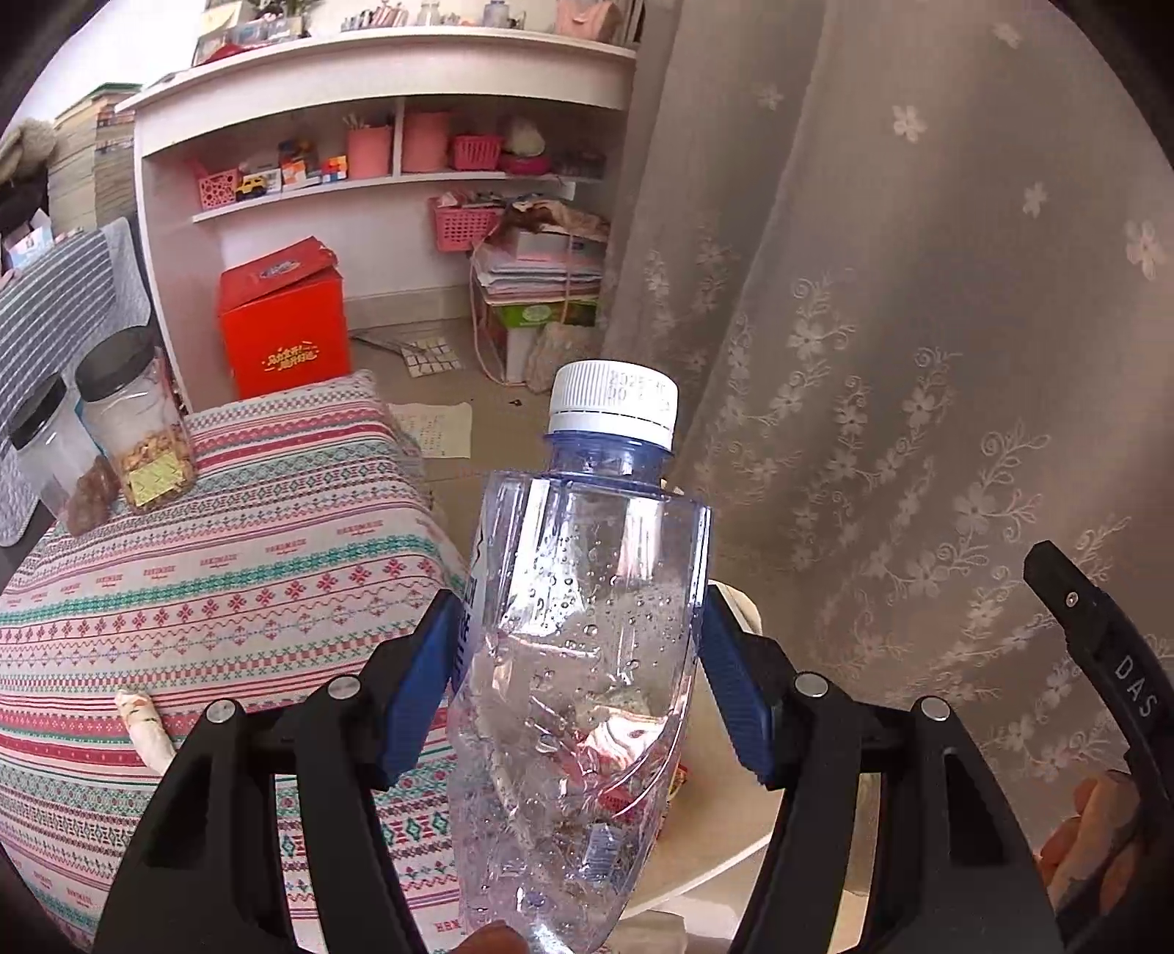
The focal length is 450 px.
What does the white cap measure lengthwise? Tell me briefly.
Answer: around 30 mm
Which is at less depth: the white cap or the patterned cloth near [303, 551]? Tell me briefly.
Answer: It looks like the white cap is nearer.
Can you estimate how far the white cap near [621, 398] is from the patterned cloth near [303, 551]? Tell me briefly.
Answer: Looks like 339 mm.
